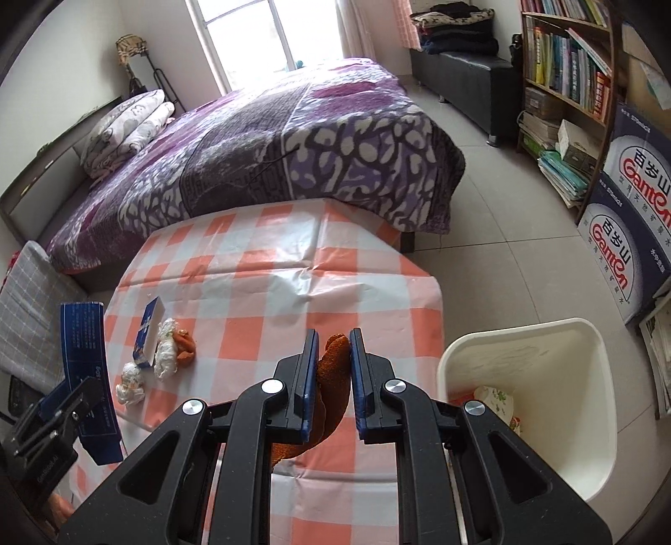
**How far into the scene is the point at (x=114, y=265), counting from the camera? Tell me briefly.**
Roughly 68.8 centimeters from the viewpoint.

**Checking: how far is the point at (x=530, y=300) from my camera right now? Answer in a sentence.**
The depth is 48.5 centimeters.

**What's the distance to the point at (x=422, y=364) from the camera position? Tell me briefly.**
About 22.8 centimeters.

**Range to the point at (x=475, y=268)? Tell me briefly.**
Around 57.5 centimeters.

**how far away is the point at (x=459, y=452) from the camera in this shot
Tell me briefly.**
Roughly 5.6 centimeters.

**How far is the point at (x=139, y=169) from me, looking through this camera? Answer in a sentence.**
I'd estimate 70.4 centimeters.

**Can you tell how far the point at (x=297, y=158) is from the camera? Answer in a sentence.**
The point at (x=297, y=158) sits about 43.6 centimeters away.

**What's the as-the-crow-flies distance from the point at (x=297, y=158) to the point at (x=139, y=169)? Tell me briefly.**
74.1 centimeters

